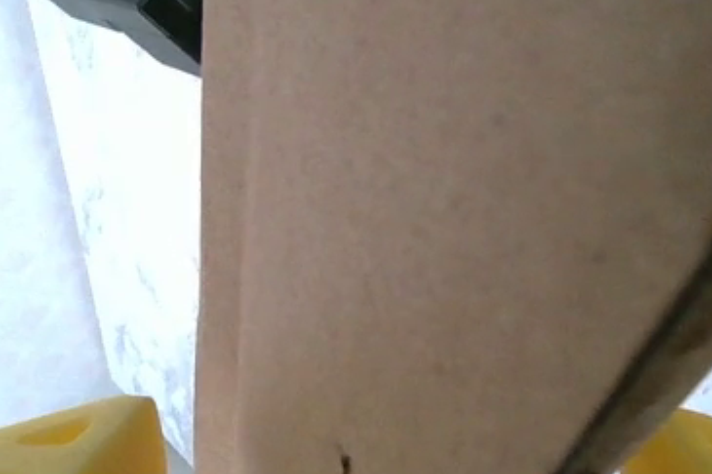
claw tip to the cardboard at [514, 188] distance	4.6 centimetres
